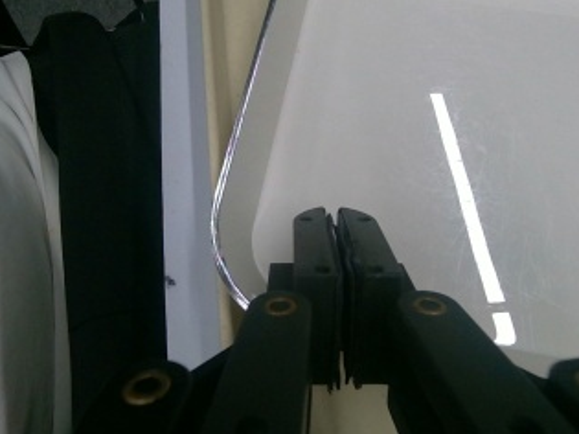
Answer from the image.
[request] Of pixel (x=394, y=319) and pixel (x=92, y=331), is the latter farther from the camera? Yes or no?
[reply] Yes.
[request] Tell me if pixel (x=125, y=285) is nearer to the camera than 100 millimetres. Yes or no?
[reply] No.
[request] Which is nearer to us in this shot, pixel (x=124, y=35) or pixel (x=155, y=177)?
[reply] Pixel (x=155, y=177).
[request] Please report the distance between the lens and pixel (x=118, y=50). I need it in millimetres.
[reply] Roughly 257 millimetres.
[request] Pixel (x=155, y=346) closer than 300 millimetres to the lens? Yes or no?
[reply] Yes.
